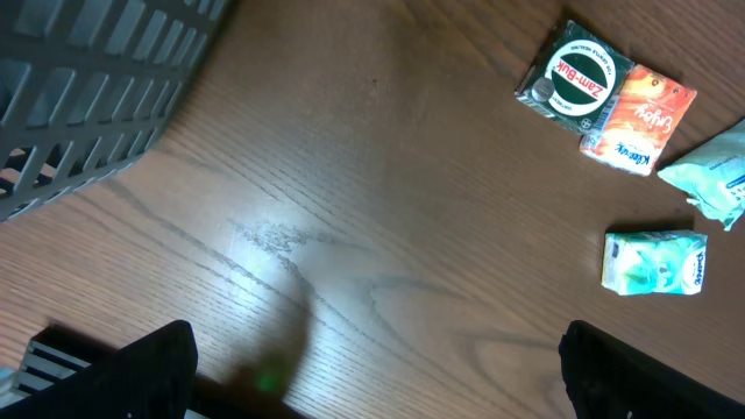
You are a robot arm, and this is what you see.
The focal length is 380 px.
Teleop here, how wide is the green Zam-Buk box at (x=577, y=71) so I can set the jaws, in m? 0.070 meters
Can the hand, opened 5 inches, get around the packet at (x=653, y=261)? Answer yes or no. yes
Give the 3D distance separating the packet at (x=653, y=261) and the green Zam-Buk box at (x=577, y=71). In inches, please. 6.8 inches
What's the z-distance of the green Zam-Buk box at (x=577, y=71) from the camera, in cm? 28.7 centimeters
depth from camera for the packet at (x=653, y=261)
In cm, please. 31.9 centimeters
